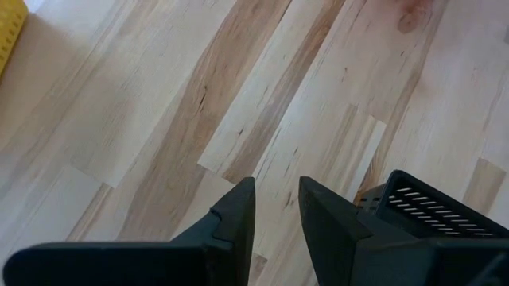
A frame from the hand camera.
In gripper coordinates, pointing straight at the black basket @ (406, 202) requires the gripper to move down.
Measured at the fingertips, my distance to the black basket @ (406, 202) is 14.1 cm.
